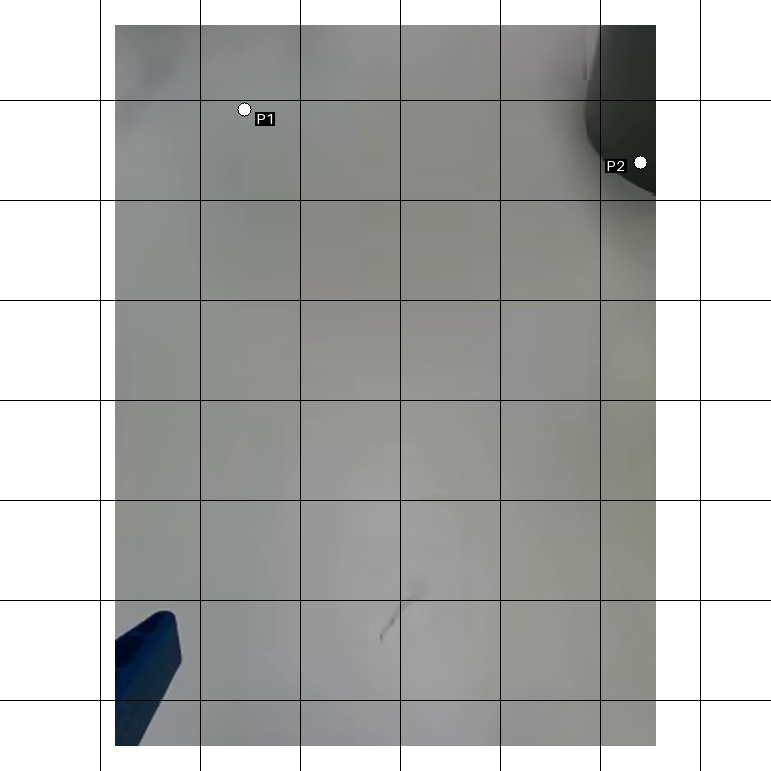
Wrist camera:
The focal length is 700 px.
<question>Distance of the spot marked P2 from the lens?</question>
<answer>48.3cm</answer>
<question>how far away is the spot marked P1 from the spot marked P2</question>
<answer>28.2cm</answer>
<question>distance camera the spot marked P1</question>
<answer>51.5cm</answer>
